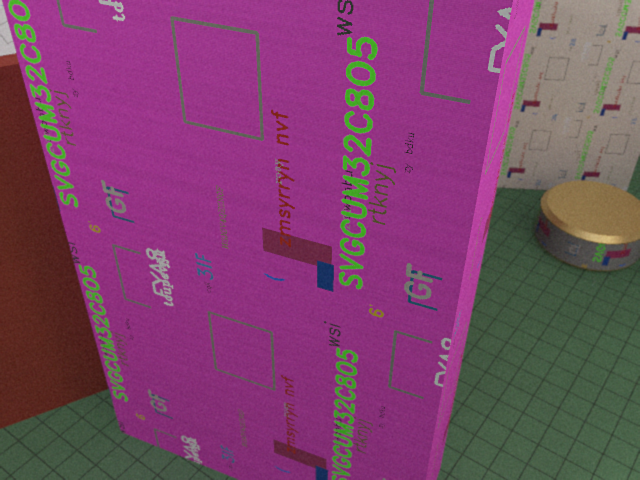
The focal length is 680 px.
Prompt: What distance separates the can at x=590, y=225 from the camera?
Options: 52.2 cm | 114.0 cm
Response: 52.2 cm

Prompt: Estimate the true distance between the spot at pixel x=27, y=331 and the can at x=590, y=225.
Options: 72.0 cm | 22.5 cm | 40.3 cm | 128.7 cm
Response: 40.3 cm

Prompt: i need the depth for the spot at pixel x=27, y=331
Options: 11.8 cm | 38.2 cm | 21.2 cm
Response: 38.2 cm

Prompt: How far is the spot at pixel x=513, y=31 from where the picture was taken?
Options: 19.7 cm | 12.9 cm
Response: 19.7 cm

